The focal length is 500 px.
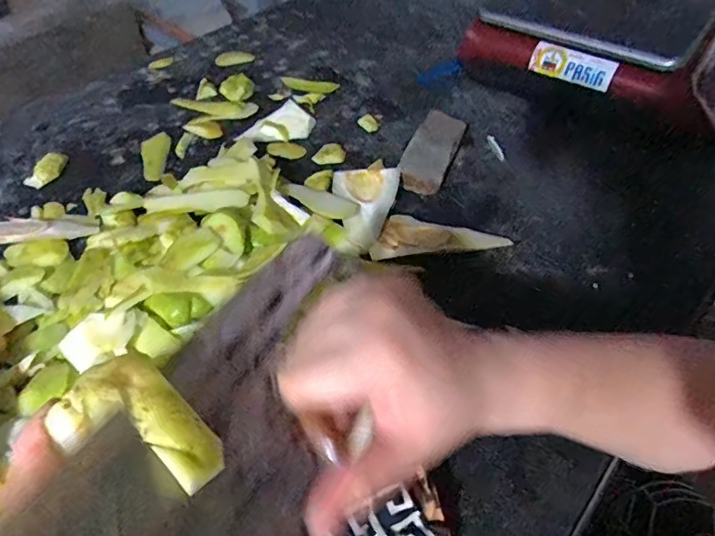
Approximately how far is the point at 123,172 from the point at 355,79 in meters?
0.320

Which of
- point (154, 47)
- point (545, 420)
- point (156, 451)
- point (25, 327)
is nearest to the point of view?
point (156, 451)

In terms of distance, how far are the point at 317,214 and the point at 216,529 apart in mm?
338

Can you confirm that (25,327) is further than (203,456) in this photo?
Yes

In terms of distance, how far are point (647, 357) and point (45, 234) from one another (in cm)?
49.1

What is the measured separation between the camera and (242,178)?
1.658ft

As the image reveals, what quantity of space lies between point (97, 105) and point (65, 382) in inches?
15.86

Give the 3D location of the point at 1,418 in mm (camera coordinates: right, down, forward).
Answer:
(-257, 108, 363)

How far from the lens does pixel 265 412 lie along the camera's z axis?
0.205 meters

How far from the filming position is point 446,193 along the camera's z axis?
52.8cm

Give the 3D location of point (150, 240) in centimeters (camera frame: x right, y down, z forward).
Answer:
(-18.5, -2.5, 44.9)

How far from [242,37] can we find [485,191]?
0.448 meters

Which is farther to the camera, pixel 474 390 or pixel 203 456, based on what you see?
pixel 474 390

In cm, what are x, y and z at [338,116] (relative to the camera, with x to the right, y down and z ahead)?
(-2.3, -18.6, 61.7)

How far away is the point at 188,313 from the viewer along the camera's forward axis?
0.390m

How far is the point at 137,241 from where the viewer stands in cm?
44.9

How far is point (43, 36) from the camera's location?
5.285 ft

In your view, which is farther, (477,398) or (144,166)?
(144,166)

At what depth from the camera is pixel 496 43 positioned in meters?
0.599

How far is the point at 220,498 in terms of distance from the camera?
17.3cm

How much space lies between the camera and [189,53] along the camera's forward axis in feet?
2.313

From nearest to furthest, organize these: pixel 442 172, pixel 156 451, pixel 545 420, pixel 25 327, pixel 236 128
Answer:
pixel 156 451 < pixel 545 420 < pixel 25 327 < pixel 442 172 < pixel 236 128

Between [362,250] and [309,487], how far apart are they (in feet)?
0.962
